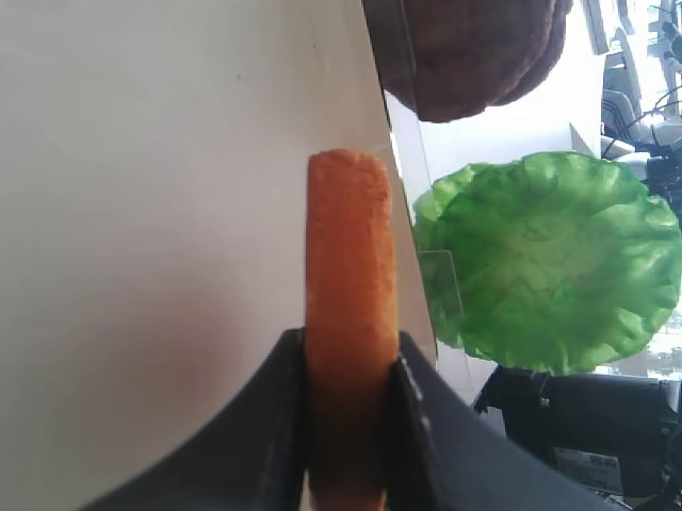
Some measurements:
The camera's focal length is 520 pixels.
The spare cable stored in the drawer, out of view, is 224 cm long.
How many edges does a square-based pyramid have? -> eight edges
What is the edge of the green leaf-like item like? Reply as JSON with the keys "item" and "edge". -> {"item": "green leaf-like item", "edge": "wavy"}
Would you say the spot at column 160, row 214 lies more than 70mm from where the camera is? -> yes
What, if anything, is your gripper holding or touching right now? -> an orange, elongated object
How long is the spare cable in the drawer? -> 224 cm
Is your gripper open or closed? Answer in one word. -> closed
